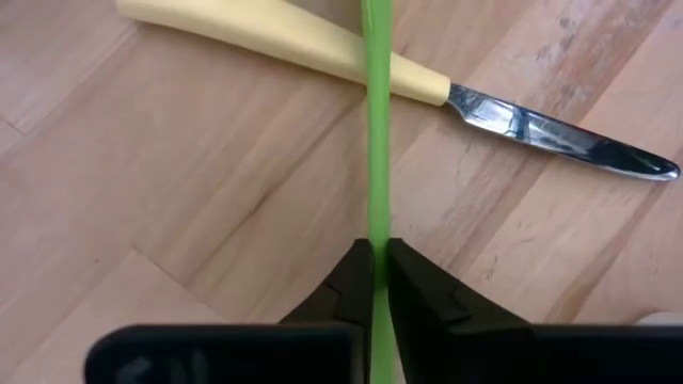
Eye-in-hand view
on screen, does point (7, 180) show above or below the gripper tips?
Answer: above
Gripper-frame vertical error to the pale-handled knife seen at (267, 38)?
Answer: up: 6.2 cm
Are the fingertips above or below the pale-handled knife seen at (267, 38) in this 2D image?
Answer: below
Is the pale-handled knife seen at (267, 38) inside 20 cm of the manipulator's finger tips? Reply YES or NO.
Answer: YES
